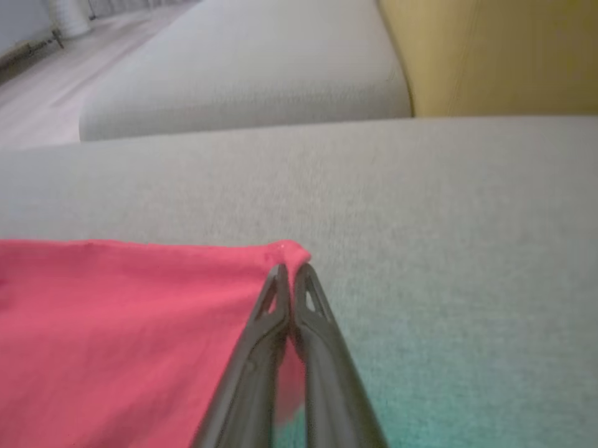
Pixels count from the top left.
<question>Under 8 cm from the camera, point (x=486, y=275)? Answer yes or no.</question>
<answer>No.</answer>
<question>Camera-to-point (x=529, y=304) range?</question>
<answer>Approximately 14.0 cm.</answer>
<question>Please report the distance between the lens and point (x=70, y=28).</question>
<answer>Approximately 263.4 cm.</answer>
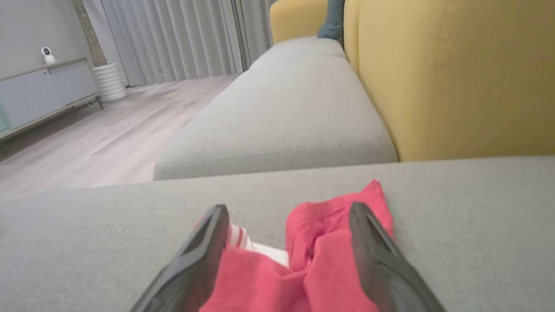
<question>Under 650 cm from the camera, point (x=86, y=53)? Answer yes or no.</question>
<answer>Yes.</answer>
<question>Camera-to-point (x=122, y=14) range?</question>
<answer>Approximately 377.5 cm.</answer>
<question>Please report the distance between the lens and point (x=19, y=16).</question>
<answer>Approximately 268.5 cm.</answer>
